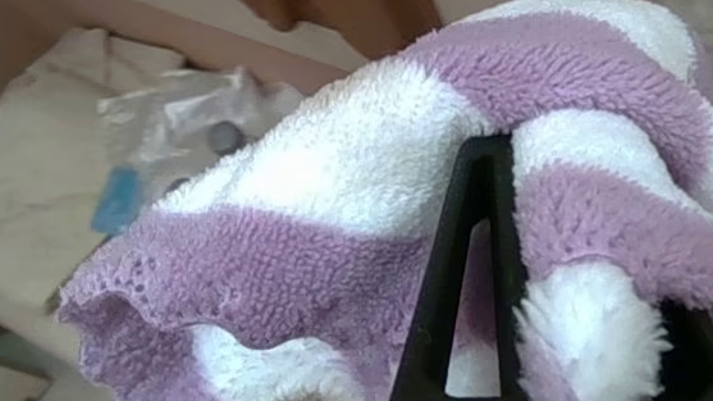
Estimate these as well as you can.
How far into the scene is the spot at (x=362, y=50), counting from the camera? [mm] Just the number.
704
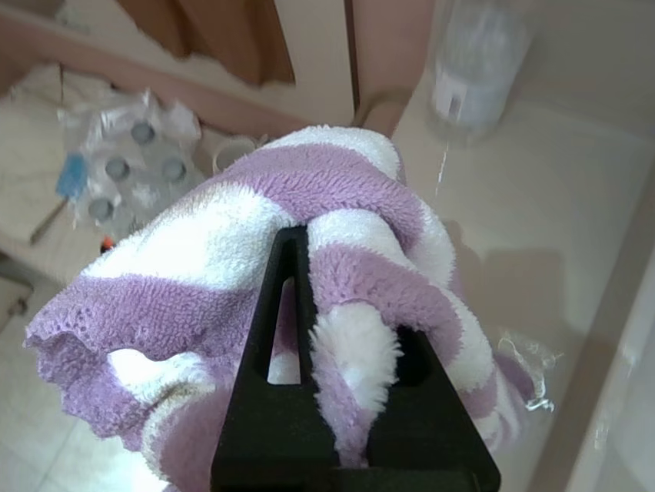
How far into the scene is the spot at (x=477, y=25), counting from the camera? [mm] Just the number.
372
